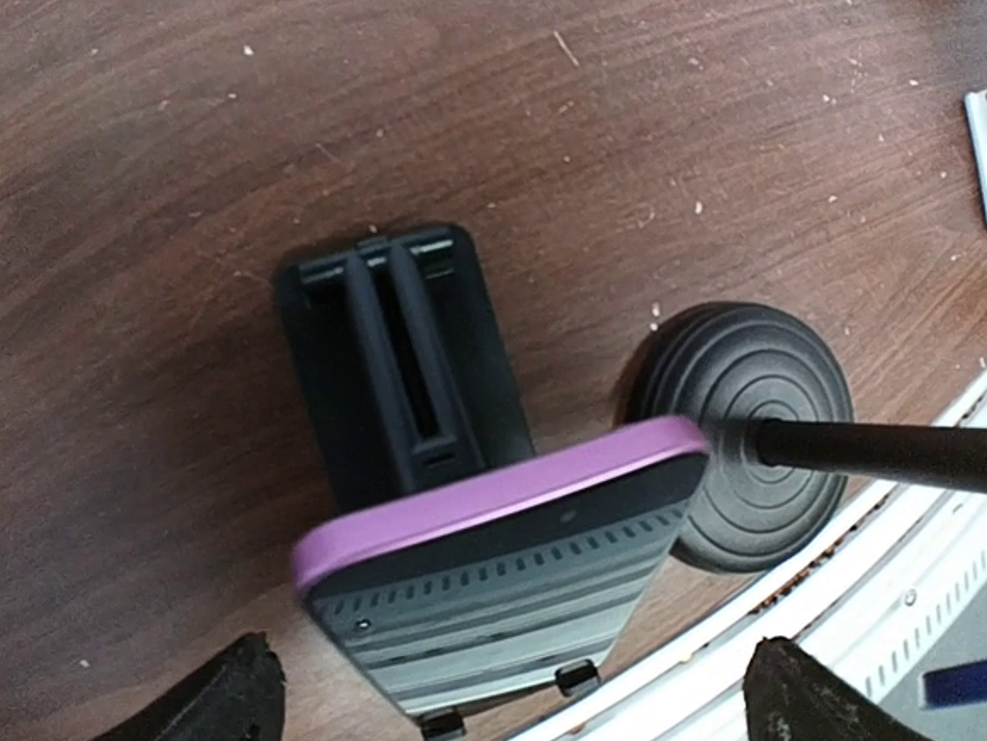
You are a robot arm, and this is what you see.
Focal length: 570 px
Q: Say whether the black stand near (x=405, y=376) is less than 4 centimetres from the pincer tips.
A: No.
